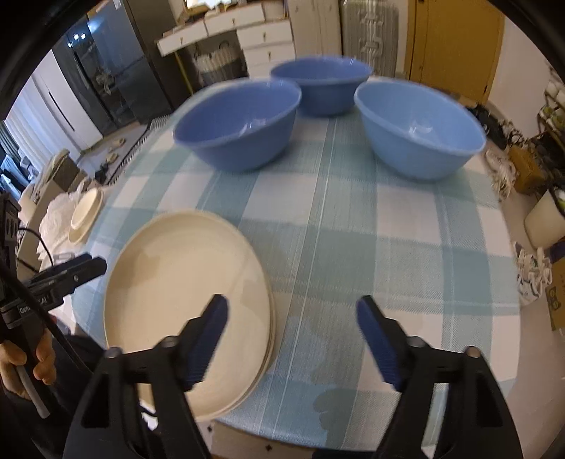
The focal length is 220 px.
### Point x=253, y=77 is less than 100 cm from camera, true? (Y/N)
N

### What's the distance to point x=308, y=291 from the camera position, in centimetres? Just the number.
21.1

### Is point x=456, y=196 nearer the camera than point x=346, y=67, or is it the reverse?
point x=456, y=196

